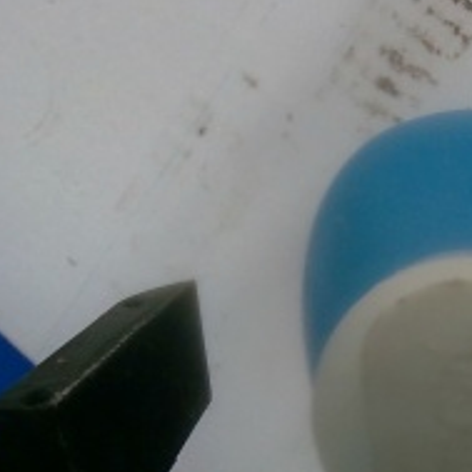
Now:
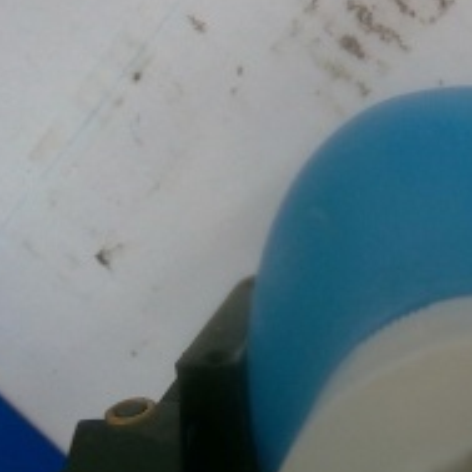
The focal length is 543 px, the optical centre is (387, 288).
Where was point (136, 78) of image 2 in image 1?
[201, 133]
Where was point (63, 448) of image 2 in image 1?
hidden
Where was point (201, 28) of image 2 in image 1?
[254, 85]
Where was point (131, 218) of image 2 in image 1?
[201, 255]
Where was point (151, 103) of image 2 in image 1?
[214, 153]
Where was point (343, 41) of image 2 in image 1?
[378, 82]
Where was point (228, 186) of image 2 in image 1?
[284, 219]
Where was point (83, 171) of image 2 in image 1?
[160, 217]
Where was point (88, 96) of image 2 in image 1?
[162, 152]
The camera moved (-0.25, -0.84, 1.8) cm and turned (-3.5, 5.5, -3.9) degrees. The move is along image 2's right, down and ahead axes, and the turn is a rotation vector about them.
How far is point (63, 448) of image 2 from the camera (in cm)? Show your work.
Match in image 1: hidden, so can't triangulate
Estimated depth ≈ 24.9 cm
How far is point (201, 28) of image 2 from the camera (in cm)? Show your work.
Match in image 1: (254, 85)
Lens distortion: small
Without the rotation = (254, 85) rotated by (3.5, -5.5, 3.9) degrees = (209, 29)
Disparity in x = 209 − 201 = 8 px, too small to triangulate
Estimated depth ≈ 20.7 cm
